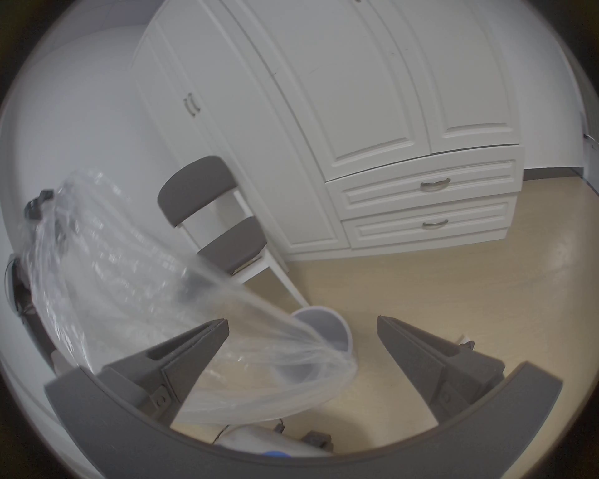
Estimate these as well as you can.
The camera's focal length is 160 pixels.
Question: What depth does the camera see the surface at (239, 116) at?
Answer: about 0.525 metres

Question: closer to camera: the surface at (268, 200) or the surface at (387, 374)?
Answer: the surface at (387, 374)

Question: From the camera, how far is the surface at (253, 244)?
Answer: about 0.478 metres

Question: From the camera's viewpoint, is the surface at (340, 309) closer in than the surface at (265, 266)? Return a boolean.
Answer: false

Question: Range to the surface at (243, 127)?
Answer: about 0.556 metres

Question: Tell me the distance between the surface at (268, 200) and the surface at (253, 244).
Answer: about 0.368 metres

